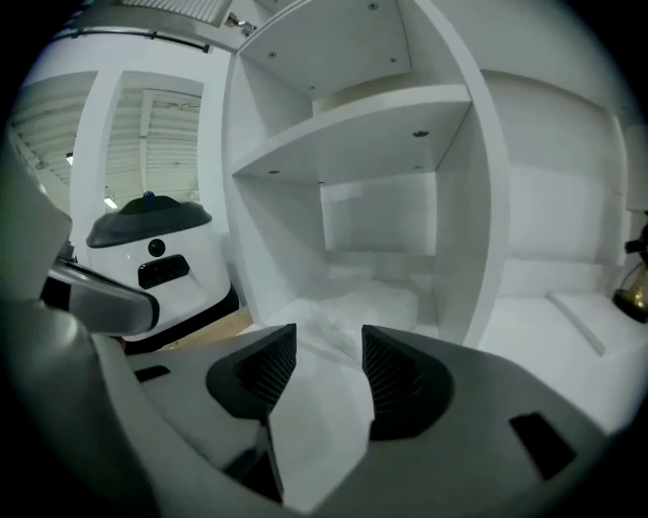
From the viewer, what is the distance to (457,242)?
0.446ft

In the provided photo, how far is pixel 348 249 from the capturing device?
0.413 meters

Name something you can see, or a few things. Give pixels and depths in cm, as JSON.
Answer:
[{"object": "pack", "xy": [370, 303], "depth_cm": 19.6}]

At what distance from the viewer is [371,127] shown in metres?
0.104

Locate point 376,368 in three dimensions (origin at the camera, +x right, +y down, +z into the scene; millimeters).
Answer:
(32, 73, 82)

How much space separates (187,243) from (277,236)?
417 millimetres

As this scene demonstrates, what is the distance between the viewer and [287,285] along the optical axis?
11.30 inches

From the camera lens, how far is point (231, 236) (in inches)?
8.19

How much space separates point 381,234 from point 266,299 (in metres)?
0.291

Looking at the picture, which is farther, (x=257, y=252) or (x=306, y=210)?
(x=306, y=210)

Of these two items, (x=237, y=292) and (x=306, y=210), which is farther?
(x=237, y=292)

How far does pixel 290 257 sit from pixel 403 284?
0.813 ft

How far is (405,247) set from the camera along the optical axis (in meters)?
0.335

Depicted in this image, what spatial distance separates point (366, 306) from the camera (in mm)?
194

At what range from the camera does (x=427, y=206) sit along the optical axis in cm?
28.7

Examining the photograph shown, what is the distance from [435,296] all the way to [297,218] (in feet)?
0.978

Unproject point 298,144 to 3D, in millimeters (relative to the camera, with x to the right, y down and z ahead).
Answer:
(-26, -107, 128)

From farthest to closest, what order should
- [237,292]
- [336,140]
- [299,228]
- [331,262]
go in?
[237,292] > [331,262] > [299,228] > [336,140]
